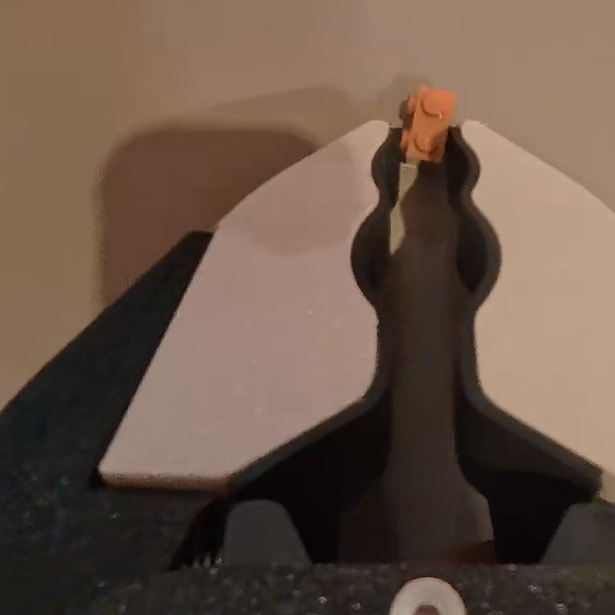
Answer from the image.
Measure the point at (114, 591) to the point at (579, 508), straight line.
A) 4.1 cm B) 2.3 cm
A
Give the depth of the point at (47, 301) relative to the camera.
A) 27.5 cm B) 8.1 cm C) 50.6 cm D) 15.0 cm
D
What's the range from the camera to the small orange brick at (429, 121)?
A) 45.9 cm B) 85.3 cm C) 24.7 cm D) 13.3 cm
D
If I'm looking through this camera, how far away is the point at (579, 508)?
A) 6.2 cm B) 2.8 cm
A
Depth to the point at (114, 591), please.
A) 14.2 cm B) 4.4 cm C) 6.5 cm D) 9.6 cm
C
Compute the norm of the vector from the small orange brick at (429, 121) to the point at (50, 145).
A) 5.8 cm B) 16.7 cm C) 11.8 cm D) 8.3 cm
D
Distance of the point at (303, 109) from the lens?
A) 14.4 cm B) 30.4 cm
A
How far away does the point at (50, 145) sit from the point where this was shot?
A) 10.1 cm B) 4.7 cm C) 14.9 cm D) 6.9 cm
C
